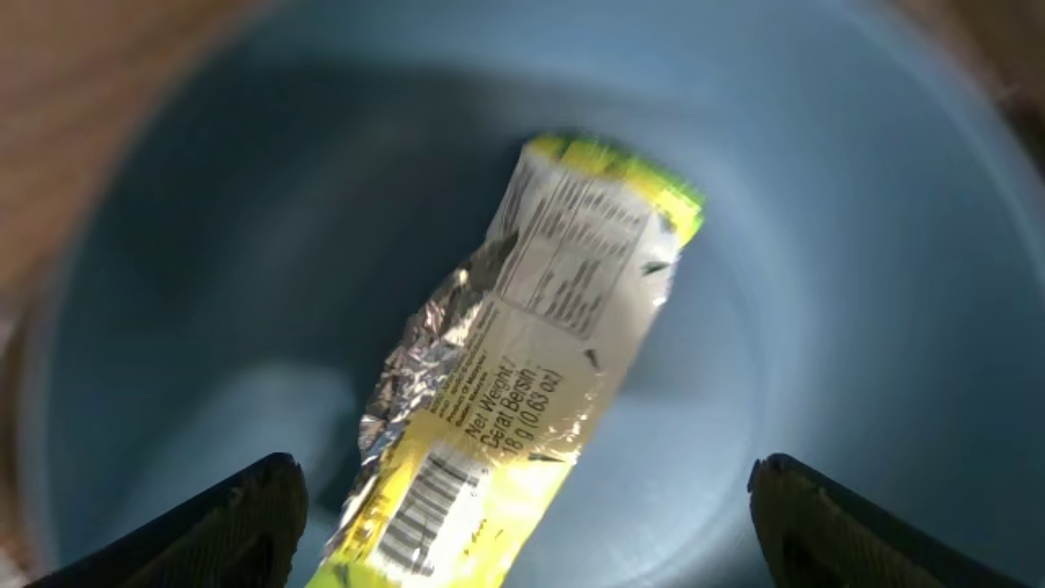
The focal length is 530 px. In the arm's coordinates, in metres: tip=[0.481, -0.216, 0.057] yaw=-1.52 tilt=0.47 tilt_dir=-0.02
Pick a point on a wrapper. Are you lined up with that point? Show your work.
Wrapper: pixel (510, 360)
Where the gripper would land: (518, 449)
Offset right in the image ≈ -0.002 m
Offset up in the image ≈ 0.019 m
Image right, in the arm's axes = (cos(yaw), sin(yaw)) = (cos(-1.52), sin(-1.52)) = (0.051, -0.999)
Image up, in the arm's axes = (-sin(yaw), cos(yaw)) = (0.999, 0.051)
Move = offset right × image right + offset up × image up = -0.002 × (0.051, -0.999) + 0.019 × (0.999, 0.051) = (0.019, 0.003) m
Target = tip + move = (0.481, -0.216) + (0.019, 0.003) = (0.500, -0.213) m
Distance to move = √(0.019² + 0.003²) = 0.019 m
Lined up (within 0.02 m)? 0.019 < 0.02, so yes
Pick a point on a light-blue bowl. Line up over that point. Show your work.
Light-blue bowl: pixel (843, 351)
Where the gripper would land: (518, 449)
Offset right in the image ≈ 0.083 m
Offset up in the image ≈ 0.021 m
Image right, in the arm's axes = (cos(yaw), sin(yaw)) = (cos(-1.52), sin(-1.52)) = (0.051, -0.999)
Image up, in the arm's axes = (-sin(yaw), cos(yaw)) = (0.999, 0.051)
Move = offset right × image right + offset up × image up = 0.083 × (0.051, -0.999) + 0.021 × (0.999, 0.051) = (0.025, -0.082) m
Target = tip + move = (0.481, -0.216) + (0.025, -0.082) = (0.506, -0.298) m
Distance to move = √(0.025² + (-0.082)²) = 0.086 m
Lined up to begin with (within 0.02 m)? 0.086 ≥ 0.02, so no
